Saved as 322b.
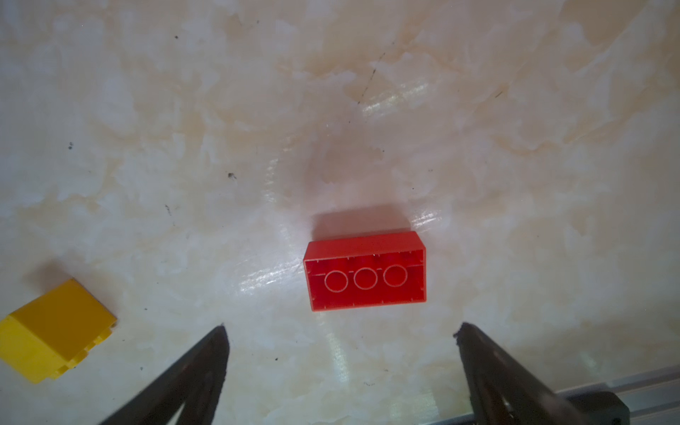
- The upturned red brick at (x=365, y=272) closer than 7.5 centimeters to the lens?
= No
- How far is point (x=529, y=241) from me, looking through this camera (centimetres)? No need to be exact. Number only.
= 14
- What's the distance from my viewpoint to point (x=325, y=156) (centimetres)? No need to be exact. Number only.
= 13
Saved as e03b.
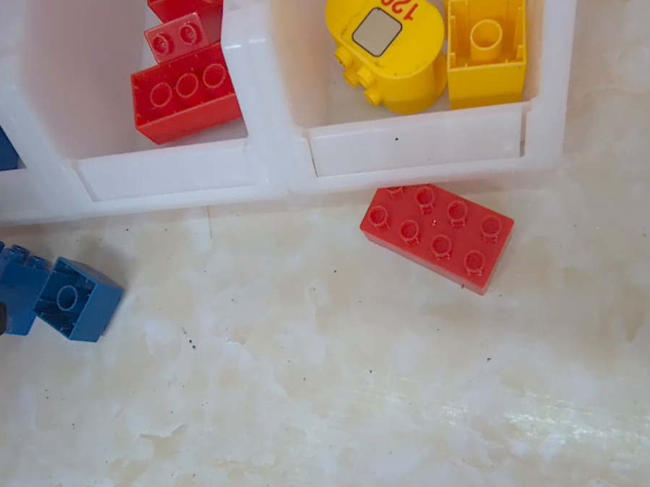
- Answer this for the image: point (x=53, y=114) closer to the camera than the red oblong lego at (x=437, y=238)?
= No
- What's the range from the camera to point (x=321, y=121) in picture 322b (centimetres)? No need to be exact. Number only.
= 13
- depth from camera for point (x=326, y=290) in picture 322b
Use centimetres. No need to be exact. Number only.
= 13
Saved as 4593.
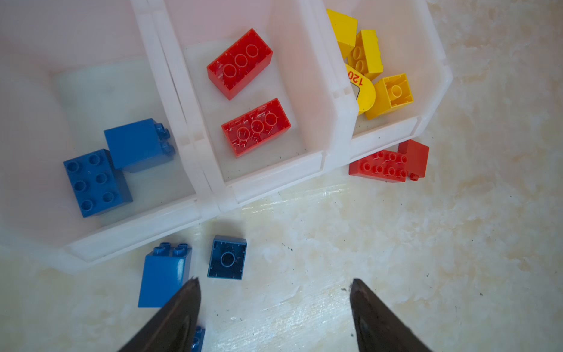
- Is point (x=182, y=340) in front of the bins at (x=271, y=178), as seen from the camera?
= Yes
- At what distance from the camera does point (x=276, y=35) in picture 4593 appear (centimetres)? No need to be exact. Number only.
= 21
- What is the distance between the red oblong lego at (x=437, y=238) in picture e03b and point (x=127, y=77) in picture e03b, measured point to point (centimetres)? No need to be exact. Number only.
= 21
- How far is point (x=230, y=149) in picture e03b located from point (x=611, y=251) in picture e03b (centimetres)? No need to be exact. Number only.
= 18
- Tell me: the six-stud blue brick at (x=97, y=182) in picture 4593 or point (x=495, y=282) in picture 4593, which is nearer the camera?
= six-stud blue brick at (x=97, y=182) in picture 4593
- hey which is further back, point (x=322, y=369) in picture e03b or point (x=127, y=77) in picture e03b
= point (x=127, y=77) in picture e03b
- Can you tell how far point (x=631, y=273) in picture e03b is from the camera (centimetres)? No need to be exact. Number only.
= 21
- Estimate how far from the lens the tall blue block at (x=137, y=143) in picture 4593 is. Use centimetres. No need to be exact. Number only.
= 17
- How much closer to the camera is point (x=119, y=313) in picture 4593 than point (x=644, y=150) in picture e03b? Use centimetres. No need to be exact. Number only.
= 4
